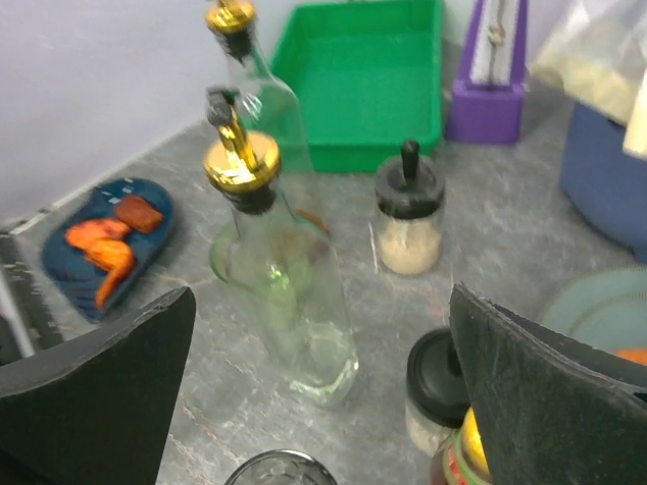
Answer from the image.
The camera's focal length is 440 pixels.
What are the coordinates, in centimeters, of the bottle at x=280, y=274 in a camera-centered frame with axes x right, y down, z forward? (-2.5, 1.7, 24.9)
